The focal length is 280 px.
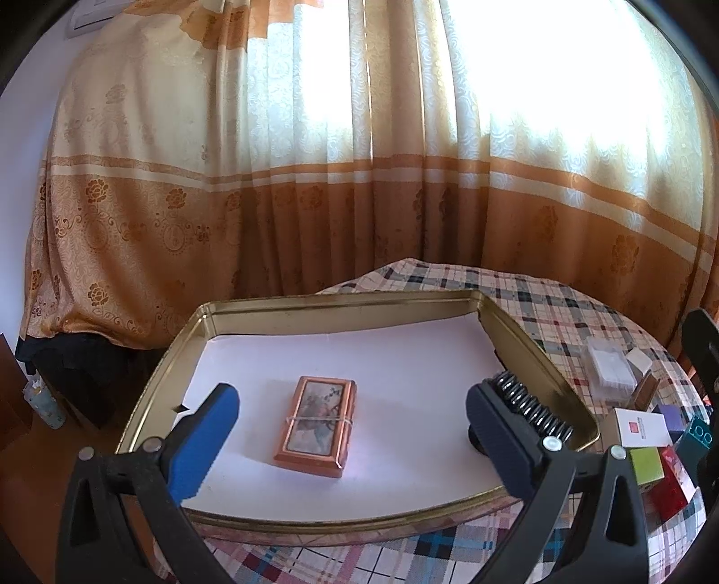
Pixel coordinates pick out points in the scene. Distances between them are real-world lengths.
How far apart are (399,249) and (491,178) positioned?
0.292 m

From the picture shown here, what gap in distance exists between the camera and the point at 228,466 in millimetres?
143

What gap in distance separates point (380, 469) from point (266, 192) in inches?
42.84

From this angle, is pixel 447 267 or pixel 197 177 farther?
pixel 197 177

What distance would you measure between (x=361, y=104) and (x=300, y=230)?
0.482m

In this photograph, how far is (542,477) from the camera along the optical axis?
0.048 meters

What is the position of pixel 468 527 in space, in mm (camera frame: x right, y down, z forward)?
(69, 130, 112)

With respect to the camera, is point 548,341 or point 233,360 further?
point 548,341

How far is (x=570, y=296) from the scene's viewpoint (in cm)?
31.9

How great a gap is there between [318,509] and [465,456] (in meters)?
0.098

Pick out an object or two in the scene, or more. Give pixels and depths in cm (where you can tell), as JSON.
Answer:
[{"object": "gold tin tray", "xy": [534, 342]}, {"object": "small boxes", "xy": [642, 429]}, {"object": "copper picture box", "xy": [317, 424], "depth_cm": 15.9}]

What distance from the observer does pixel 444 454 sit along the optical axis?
0.154 metres

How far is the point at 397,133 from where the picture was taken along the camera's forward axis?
521 mm

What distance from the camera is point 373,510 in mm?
124

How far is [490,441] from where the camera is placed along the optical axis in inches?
3.05

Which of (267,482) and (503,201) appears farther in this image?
(503,201)

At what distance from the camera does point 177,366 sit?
0.605 feet

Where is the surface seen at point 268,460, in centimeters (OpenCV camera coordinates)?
(-5.4, 9.8, 15.1)
